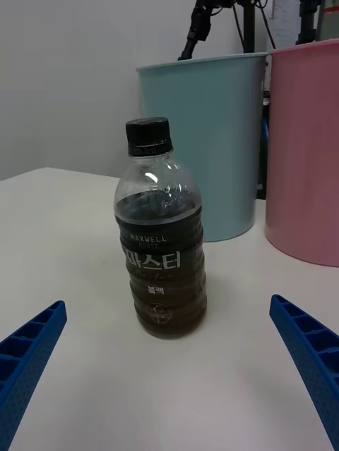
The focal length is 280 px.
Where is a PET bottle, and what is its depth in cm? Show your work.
Pixel: (161, 236)
Edge pixels: (119, 229), (202, 225)
Size in the image = √((202 - 119)² + (229 - 225)²) = 83 px
True size ≈ 6.3 cm
Distance = focal length · true size / size in the image = 280 · 6.3 / 83 = 21.3 cm
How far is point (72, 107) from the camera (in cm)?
144.2
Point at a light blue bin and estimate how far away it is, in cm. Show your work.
Pixel: (205, 141)
Edge pixels: (201, 59), (212, 241)
Size in the image = √((212 - 201)² + (241 - 59)²) = 182 px
True size ≈ 21.8 cm
Distance = focal length · true size / size in the image = 280 · 21.8 / 182 = 33.5 cm
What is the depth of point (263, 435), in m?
0.177
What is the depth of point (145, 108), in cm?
34.5
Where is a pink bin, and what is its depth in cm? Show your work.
Pixel: (306, 151)
Edge pixels: (301, 44), (301, 260)
Size in the image = 260 - 44 = 216 px
True size ≈ 22.2 cm
Distance = focal length · true size / size in the image = 280 · 22.2 / 216 = 28.8 cm
